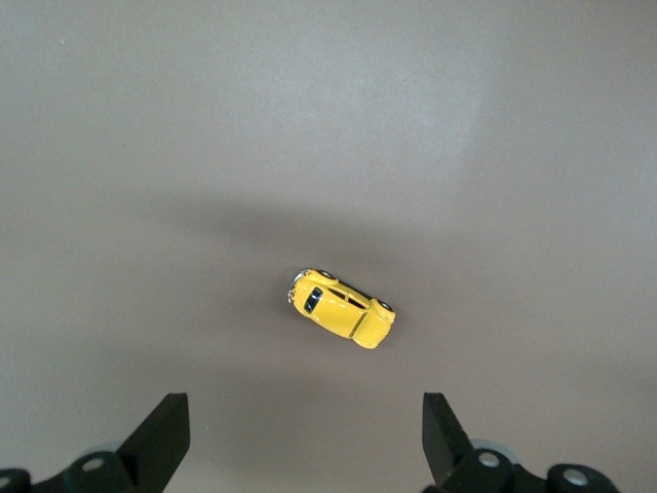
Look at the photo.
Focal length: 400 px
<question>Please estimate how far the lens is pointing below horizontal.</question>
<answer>77°.</answer>
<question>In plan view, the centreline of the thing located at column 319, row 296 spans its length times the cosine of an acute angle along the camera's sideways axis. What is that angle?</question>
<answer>32°.</answer>
